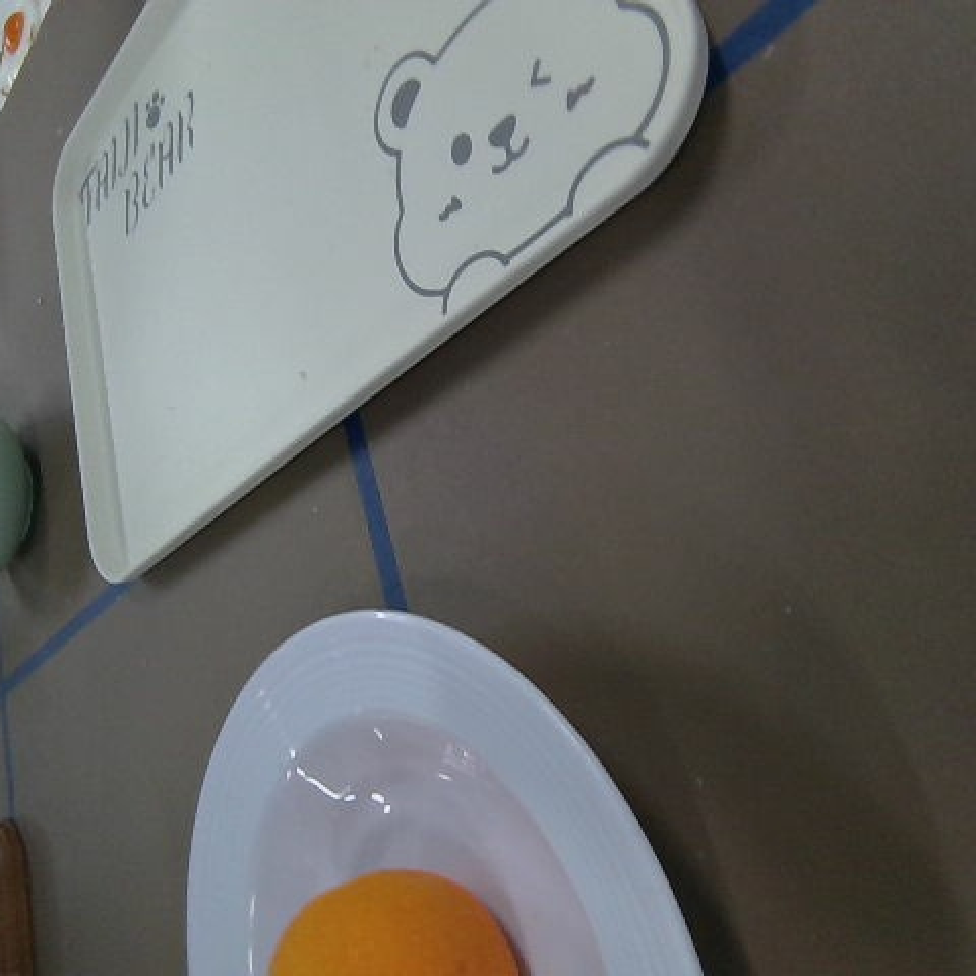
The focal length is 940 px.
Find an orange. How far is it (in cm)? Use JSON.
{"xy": [395, 924], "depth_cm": 24.8}
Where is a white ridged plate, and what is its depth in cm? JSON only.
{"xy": [385, 743], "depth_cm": 28.3}
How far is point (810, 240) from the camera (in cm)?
21.7
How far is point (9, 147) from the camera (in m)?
0.66
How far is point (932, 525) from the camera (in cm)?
19.4
